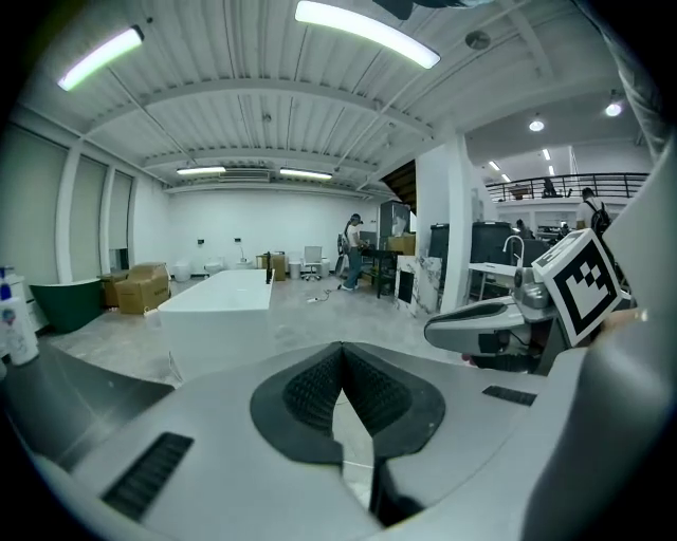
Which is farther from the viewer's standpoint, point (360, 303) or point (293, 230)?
point (293, 230)

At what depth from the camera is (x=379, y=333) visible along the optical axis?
5.422 ft

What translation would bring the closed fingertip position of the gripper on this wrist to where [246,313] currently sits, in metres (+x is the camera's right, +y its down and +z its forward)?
(-0.531, 0.219, 0.713)

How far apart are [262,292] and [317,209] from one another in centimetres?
405.7

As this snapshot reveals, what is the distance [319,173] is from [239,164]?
6.611 ft

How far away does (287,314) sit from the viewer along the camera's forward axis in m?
2.07

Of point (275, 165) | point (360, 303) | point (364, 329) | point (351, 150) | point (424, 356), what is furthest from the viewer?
point (275, 165)

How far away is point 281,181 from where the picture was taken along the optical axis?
4.23 m

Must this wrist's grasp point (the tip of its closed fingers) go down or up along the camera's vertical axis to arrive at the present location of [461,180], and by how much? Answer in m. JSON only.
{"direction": "up", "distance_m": 1.197}

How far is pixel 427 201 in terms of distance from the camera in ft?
8.72

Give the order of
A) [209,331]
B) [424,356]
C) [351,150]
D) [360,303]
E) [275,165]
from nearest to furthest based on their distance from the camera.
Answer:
[209,331]
[424,356]
[360,303]
[351,150]
[275,165]

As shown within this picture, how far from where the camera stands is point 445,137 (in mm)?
1740

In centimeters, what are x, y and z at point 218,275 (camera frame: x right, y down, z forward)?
(-145.9, 11.7, 167.8)

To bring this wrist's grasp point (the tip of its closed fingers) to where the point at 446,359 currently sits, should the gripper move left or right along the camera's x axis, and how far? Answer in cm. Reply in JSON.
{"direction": "right", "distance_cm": 92.7}

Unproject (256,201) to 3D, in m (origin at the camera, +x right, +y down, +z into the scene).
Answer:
(-2.362, -1.851, 4.134)

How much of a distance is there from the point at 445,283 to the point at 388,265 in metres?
1.40

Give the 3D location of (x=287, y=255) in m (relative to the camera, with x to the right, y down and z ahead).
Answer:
(-1.520, -0.309, 4.583)

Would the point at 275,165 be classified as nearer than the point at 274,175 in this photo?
Yes

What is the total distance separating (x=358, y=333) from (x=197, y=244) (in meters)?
4.95

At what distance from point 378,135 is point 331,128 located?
2.717 feet

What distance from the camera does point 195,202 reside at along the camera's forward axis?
138.91 inches

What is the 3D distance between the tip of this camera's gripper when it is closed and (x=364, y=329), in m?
1.80

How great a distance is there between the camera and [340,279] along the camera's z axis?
4342 mm

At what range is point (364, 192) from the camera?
4.71 metres

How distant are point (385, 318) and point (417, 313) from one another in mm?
454

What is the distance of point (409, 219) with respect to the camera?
364.6 centimetres

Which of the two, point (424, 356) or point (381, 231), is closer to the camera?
point (424, 356)
